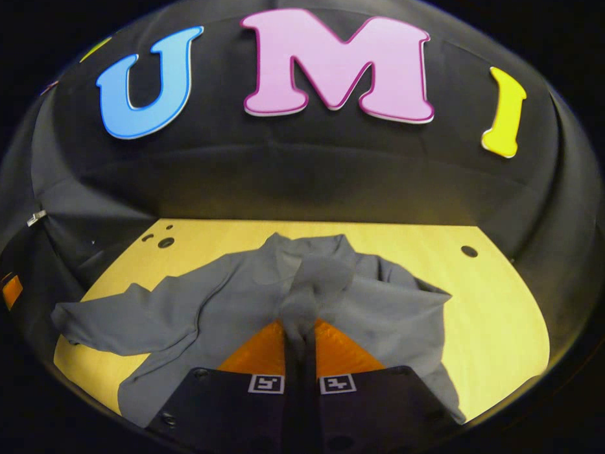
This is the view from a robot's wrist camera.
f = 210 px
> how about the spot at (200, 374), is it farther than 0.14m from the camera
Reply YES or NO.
NO
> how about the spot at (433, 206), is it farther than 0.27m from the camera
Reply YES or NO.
YES
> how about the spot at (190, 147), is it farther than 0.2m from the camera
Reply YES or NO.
YES
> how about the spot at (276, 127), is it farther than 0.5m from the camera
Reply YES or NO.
NO
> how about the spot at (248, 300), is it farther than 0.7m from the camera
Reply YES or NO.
NO
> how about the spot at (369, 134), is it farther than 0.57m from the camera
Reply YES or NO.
NO
